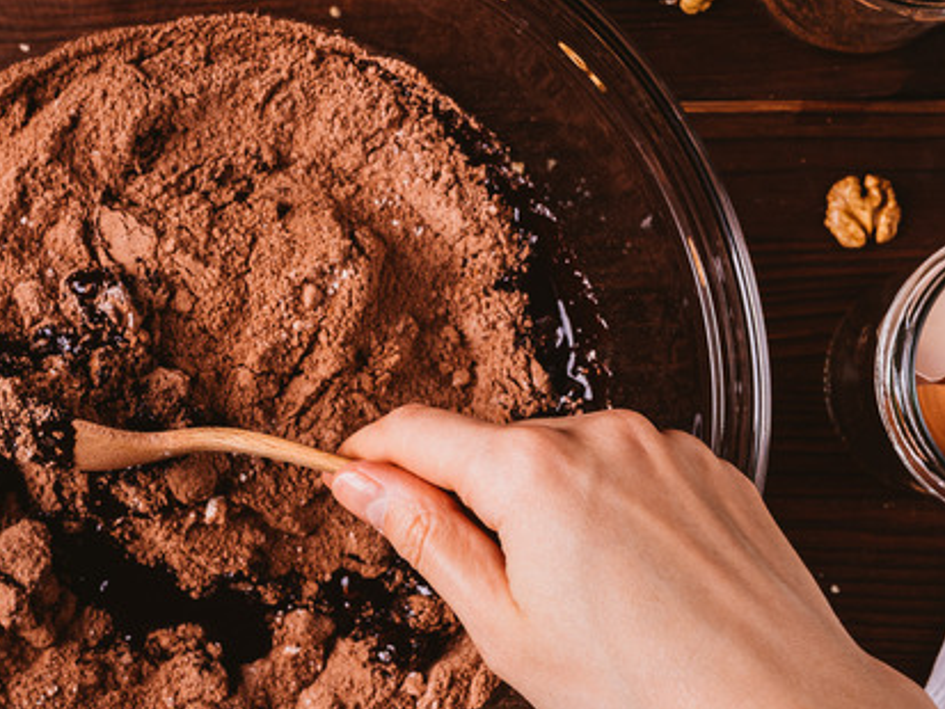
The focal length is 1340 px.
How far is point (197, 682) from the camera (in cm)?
41.4
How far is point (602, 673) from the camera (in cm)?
34.5
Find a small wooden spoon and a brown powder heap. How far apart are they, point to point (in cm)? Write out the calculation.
Small wooden spoon: at (186, 442), depth ≈ 39.2 cm
Brown powder heap: at (161, 319), depth ≈ 40.4 cm
Offset across the image ≈ 3.8 cm
Depth offset = 40.4 - 39.2 = 1.2 cm
Straight-line distance = √(offset across the image² + depth offset²) = √(3.8² + 1.2²) = 4.0 cm
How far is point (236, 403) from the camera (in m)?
0.407
